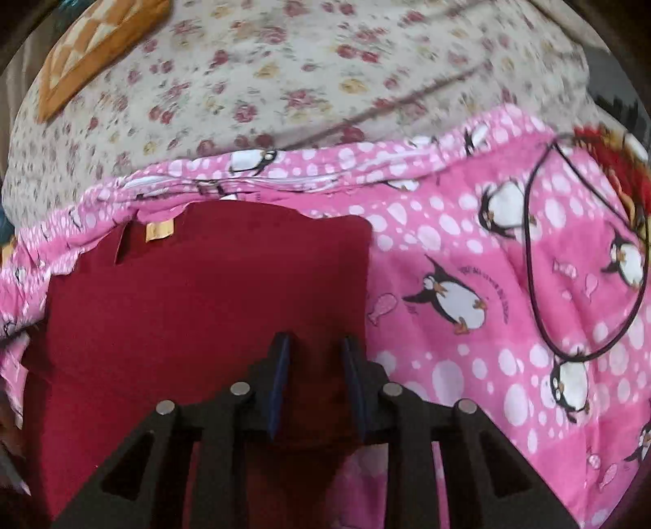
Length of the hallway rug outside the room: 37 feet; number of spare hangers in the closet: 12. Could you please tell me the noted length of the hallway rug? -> 37 feet
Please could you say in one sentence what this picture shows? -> It shows a black two-jawed gripper over a dark red garment laid on a pink penguin-print fabric, with a floral fabric behind.
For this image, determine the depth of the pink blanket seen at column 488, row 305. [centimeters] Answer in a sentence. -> Looking through the camera, the pink blanket seen at column 488, row 305 is about 12.6 centimetres away.
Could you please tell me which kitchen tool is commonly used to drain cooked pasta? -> A colander
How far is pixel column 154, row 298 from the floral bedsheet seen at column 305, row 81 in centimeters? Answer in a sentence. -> The distance separating pixel column 154, row 298 and the floral bedsheet seen at column 305, row 81 is roughly 25.7 centimetres.
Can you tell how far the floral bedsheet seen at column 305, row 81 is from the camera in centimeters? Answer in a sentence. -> The camera sees the floral bedsheet seen at column 305, row 81 at a depth of 20.8 centimetres.
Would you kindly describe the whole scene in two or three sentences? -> A dark red garment lies on a pink fabric printed with penguins, fish and white spots, with a floral fabric behind it. A black cord loops across the pink fabric on the right, and an orange quilted item sits at the upper left. The two dark jaws of a gripper reach in from the bottom of the view.
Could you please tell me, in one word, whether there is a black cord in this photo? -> Yes
